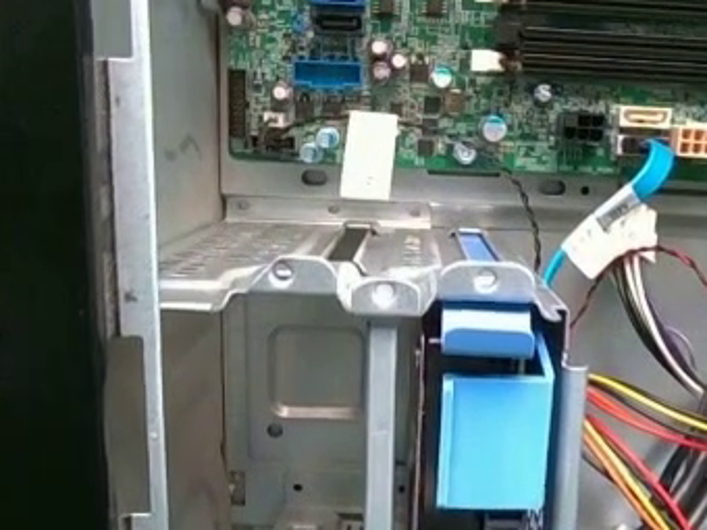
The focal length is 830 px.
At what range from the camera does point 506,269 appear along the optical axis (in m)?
0.143

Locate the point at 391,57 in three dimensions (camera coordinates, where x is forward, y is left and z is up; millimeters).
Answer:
(270, -13, 66)

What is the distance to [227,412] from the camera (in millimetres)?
314

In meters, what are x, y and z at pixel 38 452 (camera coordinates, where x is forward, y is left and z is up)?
(0.138, 0.051, -0.031)

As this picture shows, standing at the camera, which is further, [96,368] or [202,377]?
[202,377]

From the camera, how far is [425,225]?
290mm

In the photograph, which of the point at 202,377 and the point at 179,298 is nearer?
the point at 179,298

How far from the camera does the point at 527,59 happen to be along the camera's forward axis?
0.267 metres

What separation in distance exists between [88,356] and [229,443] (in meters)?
0.187

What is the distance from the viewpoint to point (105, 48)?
0.438 ft

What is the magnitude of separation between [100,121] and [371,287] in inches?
1.99

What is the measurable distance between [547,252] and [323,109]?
0.306 feet

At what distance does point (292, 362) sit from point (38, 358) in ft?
0.583

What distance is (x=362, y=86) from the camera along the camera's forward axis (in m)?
0.276

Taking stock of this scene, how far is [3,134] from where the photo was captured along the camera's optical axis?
0.131 metres

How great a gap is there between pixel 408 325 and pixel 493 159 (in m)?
0.134

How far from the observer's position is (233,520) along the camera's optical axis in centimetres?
32.0

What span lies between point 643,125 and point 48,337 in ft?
0.664

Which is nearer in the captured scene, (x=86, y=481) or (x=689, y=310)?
(x=86, y=481)

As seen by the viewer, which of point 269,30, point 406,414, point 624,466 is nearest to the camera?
point 406,414

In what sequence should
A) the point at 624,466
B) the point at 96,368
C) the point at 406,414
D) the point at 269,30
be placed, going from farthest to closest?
1. the point at 269,30
2. the point at 624,466
3. the point at 406,414
4. the point at 96,368

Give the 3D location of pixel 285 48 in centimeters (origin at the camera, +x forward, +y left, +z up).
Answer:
(27.7, 2.1, 7.0)

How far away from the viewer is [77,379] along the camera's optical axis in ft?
0.446
